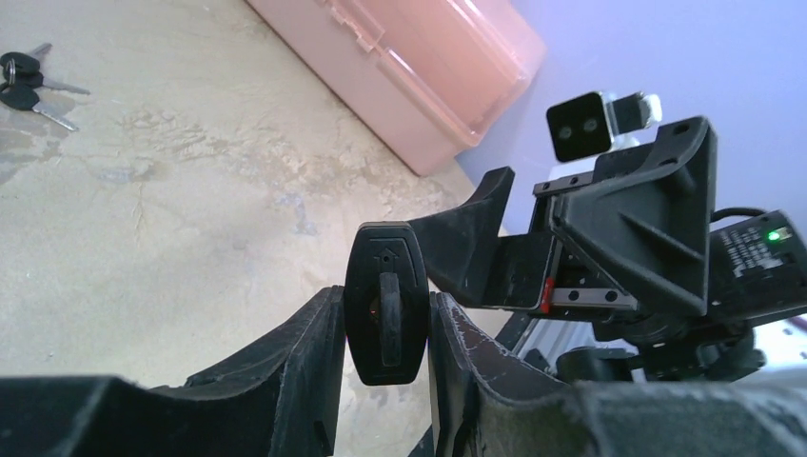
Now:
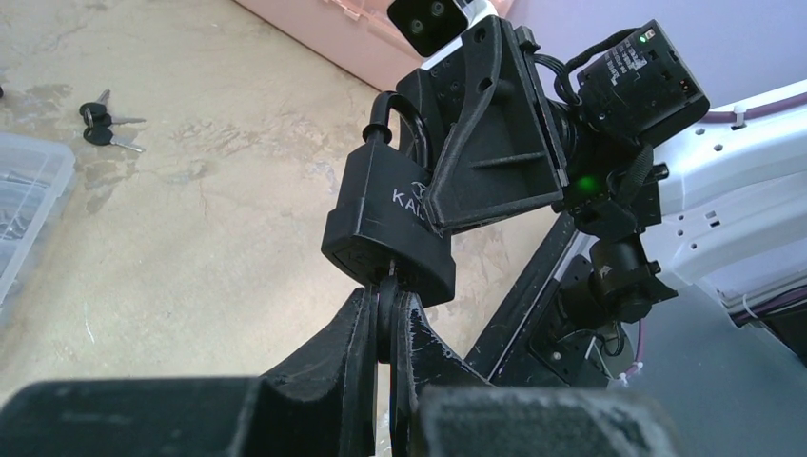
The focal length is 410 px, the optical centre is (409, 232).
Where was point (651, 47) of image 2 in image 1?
moved
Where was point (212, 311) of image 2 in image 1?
[114, 360]
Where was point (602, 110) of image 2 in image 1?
moved
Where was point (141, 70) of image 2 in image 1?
[101, 33]
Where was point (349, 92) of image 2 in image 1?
[338, 122]
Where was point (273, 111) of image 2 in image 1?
[251, 122]
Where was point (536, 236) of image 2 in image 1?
[498, 320]
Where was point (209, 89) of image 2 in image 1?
[182, 77]
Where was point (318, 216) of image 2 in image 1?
[276, 257]
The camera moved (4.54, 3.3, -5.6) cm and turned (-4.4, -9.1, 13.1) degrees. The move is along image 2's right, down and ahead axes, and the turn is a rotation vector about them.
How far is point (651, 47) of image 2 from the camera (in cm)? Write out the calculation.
Same point in image 1: it moved, so can't triangulate
Depth by eye ≈ 23.4 cm
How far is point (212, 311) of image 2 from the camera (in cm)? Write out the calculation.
Same point in image 1: (114, 360)
Lens distortion: small
Corrected for the turn = (114, 360) rotated by (4.4, 9.1, -13.1) degrees = (237, 366)
Parallax in y = 366 - 311 = 55 px
Pixels from centre = 366 - 232 = 134 px
Depth = (focal length · move down - pixels from centre · move ahead) / parallax = (410 · 3.3 - 134 · (-5.6)) / 55 = (1353 - (-750.4)) / 55 = 2103.4 / 55 = 38.2 cm
